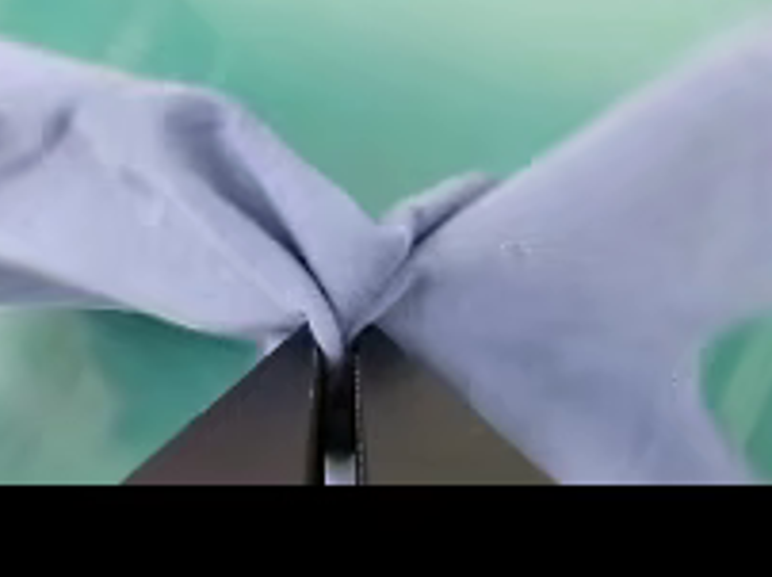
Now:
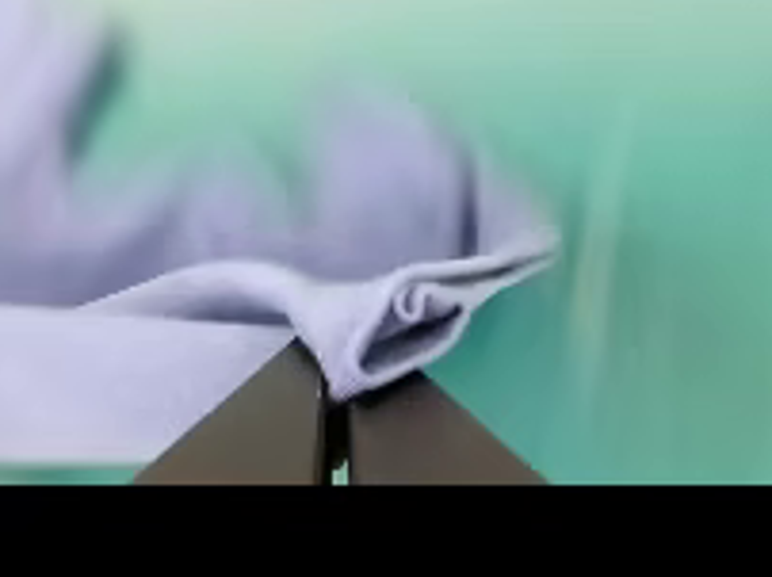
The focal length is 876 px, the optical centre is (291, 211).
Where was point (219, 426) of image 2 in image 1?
on the gripper
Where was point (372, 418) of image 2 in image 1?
on the gripper
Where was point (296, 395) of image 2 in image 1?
on the gripper
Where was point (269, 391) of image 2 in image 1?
on the gripper
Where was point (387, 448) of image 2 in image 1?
on the gripper
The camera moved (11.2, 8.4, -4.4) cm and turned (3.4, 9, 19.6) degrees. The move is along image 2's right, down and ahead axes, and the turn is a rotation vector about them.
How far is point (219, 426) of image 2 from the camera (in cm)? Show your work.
Match in image 1: it moves with the camera, so can't triangulate
Depth by eye ≈ 11.9 cm
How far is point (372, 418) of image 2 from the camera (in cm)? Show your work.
Match in image 1: it moves with the camera, so can't triangulate
Depth by eye ≈ 12.5 cm
